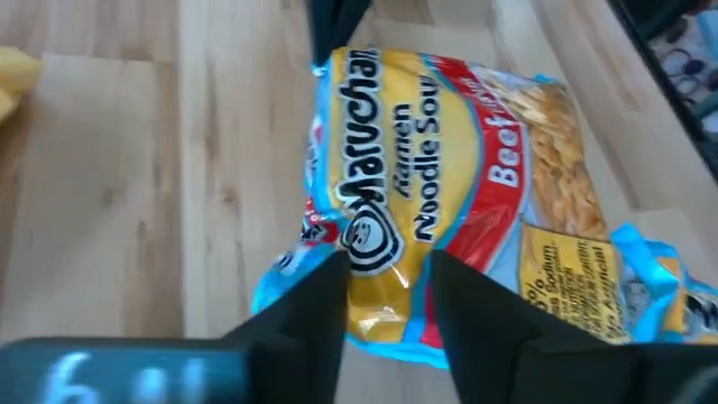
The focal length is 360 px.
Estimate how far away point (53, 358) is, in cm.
3.4
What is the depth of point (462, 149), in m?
0.111
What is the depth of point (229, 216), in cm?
12.6
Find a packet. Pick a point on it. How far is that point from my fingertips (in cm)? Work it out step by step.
Where the fingertips would meet: pixel (395, 268), depth: about 11.0 cm
Packet: pixel (444, 168), depth: about 10.8 cm
Ahead = object depth - fingertip depth = 10.8 - 11.0 = -0.2 cm
Right of the fingertips: about 1.5 cm
Down from the fingertips: about -3.0 cm
Straight-line distance = sqrt(ahead^2 + right^2 + down^2) = sqrt((-0.2)^2 + 1.5^2 + (-3.0)^2) = 3.4 cm
